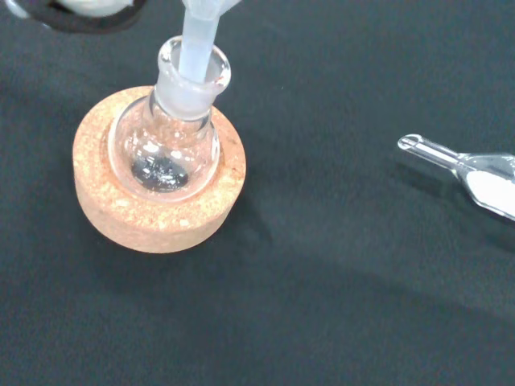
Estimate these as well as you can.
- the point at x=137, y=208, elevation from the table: 3 centimetres
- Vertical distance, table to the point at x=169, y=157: 4 centimetres
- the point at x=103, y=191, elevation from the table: 3 centimetres
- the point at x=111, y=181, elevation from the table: 3 centimetres
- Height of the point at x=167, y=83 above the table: 8 centimetres
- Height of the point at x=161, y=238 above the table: 2 centimetres
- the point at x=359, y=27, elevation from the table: 0 centimetres
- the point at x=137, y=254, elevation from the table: 0 centimetres
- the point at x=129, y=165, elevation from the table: 3 centimetres
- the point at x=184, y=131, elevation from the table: 6 centimetres
